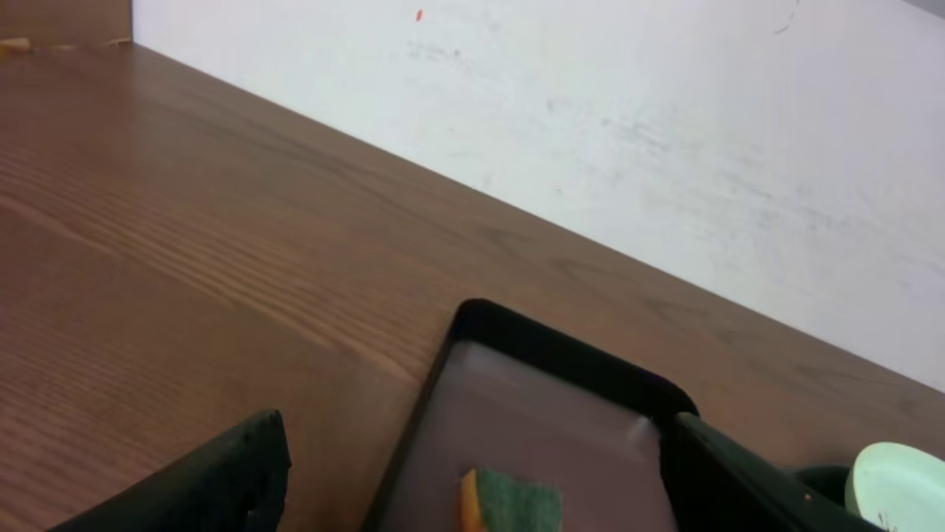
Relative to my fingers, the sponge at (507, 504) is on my right.
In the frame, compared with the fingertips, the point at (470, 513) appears lower.
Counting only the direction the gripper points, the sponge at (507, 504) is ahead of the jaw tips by 3.8 inches.
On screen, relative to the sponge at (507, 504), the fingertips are higher.
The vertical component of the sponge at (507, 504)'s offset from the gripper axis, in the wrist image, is 5.7 inches down.
